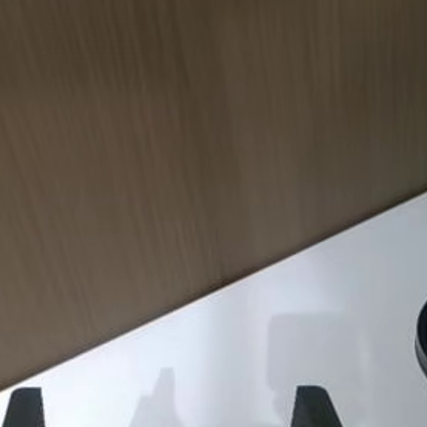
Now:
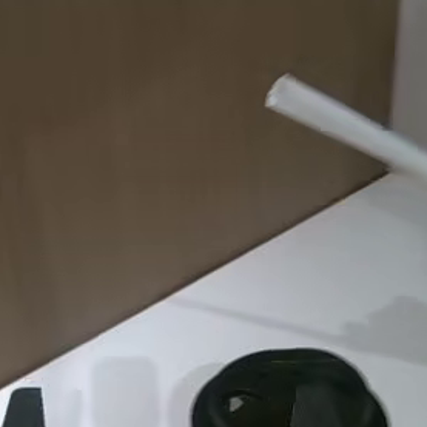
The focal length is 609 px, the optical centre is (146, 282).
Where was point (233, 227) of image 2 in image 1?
[407, 149]
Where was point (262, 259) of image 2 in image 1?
out of view
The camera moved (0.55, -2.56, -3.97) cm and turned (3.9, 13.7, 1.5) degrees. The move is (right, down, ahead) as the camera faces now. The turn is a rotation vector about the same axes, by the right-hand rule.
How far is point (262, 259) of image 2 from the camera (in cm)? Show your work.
In image 1: out of view, so can't triangulate
Depth ≈ 60.5 cm
